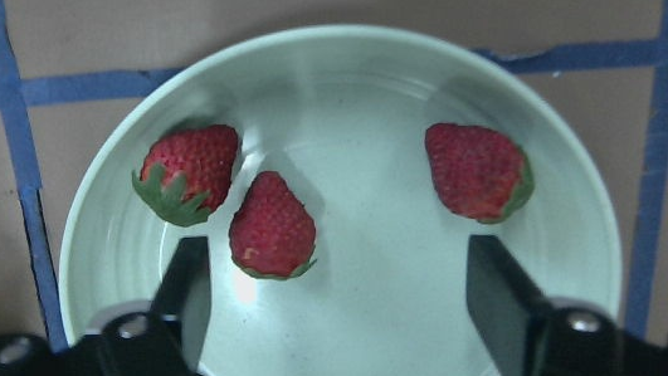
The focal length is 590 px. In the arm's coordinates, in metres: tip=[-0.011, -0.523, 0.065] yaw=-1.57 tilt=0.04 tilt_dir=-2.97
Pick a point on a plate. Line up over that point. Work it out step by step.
Plate: pixel (366, 338)
Spot straight below the gripper: (330, 182)
Error right in the image ≈ 0.015 m
Error up in the image ≈ -0.068 m
Image right, in the arm's axes = (cos(yaw), sin(yaw)) = (cos(-1.57), sin(-1.57)) = (0.001, -1.000)
Image up, in the arm's axes = (-sin(yaw), cos(yaw)) = (1.000, 0.001)
Move = error right × image right + error up × image up = 0.015 × (0.001, -1.000) + (-0.068) × (1.000, 0.001) = (-0.068, -0.015) m
Target = tip + move = (-0.011, -0.523) + (-0.068, -0.015) = (-0.079, -0.538) m
Length of the move = √((-0.068)² + (-0.015)²) = 0.070 m
Lined up to begin with (within 0.02 m)? 0.070 ≥ 0.02, so no
